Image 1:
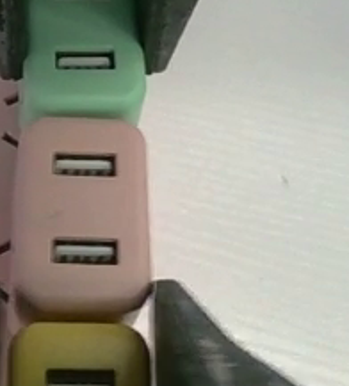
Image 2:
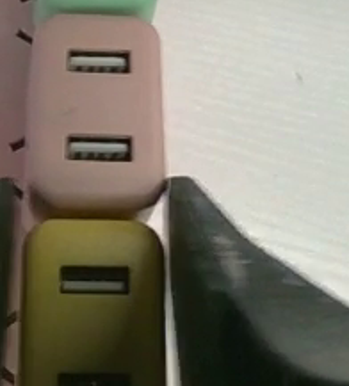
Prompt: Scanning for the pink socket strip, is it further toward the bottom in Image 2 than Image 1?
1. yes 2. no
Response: 2

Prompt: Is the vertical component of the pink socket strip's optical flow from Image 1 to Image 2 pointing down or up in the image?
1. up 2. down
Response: 1

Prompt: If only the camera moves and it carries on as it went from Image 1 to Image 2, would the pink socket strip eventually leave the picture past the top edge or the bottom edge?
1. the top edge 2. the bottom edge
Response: 1

